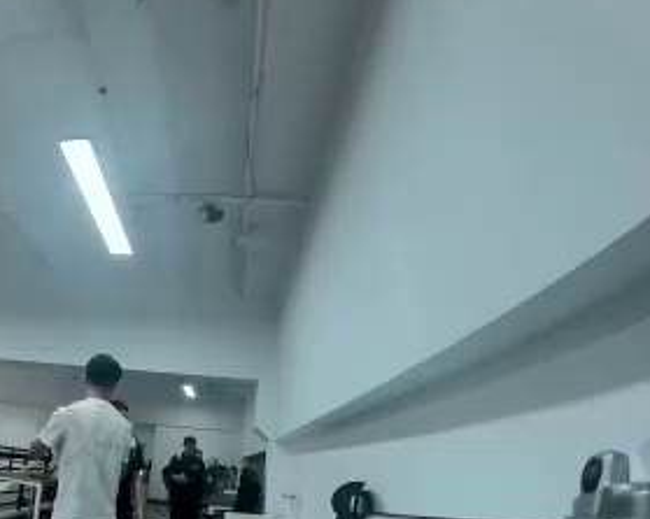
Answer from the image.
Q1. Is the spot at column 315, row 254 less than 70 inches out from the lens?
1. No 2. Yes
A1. 1

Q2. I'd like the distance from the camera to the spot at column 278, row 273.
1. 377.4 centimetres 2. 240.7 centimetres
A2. 1

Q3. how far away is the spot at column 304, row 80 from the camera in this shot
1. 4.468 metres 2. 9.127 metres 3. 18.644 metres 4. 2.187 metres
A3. 4

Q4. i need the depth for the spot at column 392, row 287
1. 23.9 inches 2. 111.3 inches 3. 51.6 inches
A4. 3

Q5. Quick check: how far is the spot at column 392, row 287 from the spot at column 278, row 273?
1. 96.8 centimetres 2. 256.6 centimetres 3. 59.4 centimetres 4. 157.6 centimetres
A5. 2

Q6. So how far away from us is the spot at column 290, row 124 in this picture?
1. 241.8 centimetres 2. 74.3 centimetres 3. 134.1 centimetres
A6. 1

